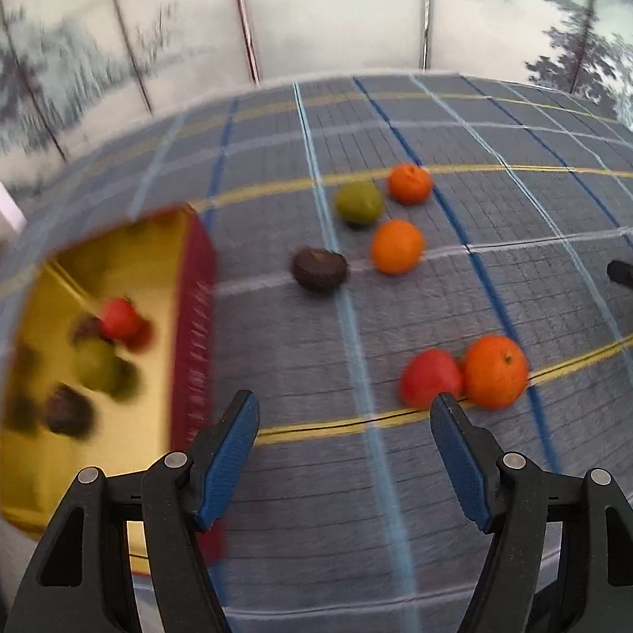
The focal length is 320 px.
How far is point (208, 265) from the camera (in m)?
0.222
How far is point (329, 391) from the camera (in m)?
0.182
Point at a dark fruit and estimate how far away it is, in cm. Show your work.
Pixel: (320, 270)
Opposite edges: (290, 262), (347, 280)
Size in pixels = √((347 − 290)² + (280 − 262)²) = 60 px
Actual size ≈ 3.8 cm
Depth = focal length × actual size ÷ size in pixels = 320 × 3.8 ÷ 60 = 20.3 cm
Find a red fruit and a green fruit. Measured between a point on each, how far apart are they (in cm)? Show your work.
Red fruit: pixel (428, 379), depth ≈ 15.7 cm
Green fruit: pixel (359, 202), depth ≈ 22.7 cm
Difference in the image plane ≈ 11.9 cm
Depth difference = 22.7 − 15.7 = 7.0 cm
Straight-line distance = √(difference in the image plane² + depth difference²) = √(11.9² + 7.0²) = 13.8 cm
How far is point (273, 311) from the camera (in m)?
0.213
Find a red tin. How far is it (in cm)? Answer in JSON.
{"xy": [196, 313], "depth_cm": 18.4}
